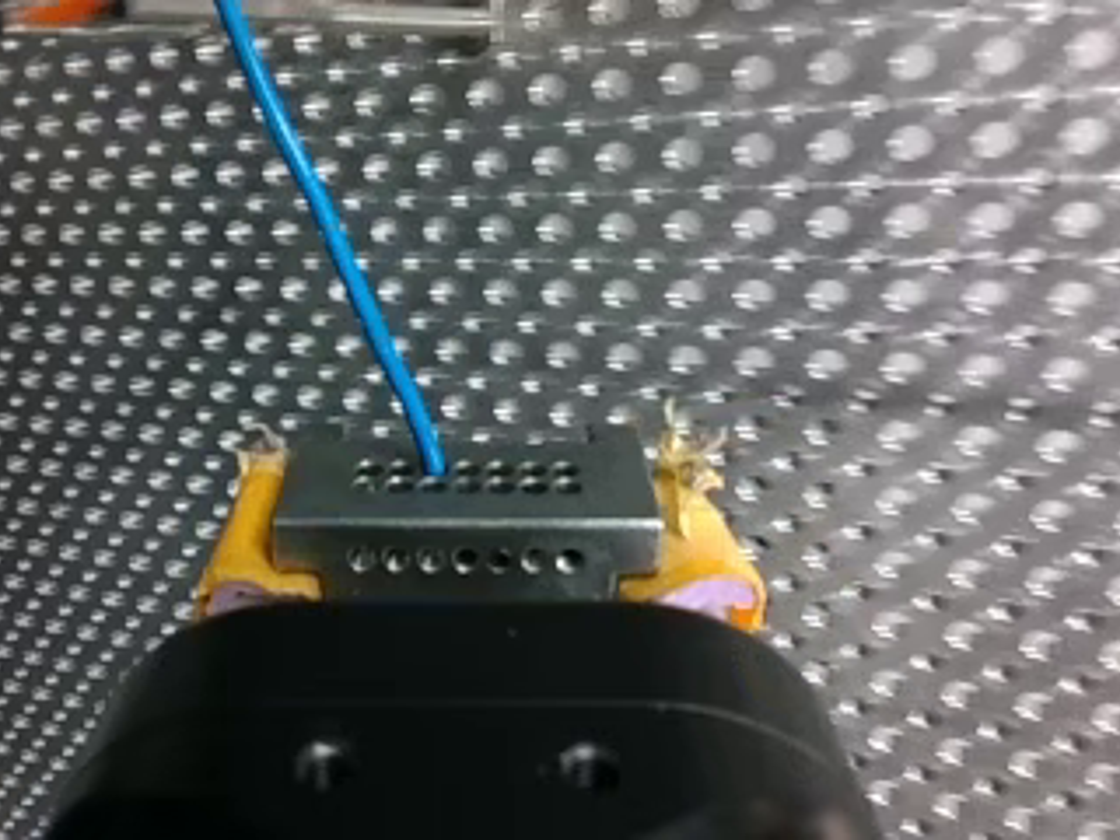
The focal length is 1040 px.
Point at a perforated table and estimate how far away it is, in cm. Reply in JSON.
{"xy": [950, 264], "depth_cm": 28.1}
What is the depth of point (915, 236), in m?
0.28
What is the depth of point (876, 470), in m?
0.31
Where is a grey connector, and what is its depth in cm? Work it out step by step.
Pixel: (460, 502)
Opposite edges: (278, 514), (656, 514)
Size in pixels = 656 - 278 = 378 px
Real size: about 4.2 cm
Distance = focal length * real size / size in pixels = 1040 * 4.2 / 378 = 11.6 cm
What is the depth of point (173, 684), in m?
0.08
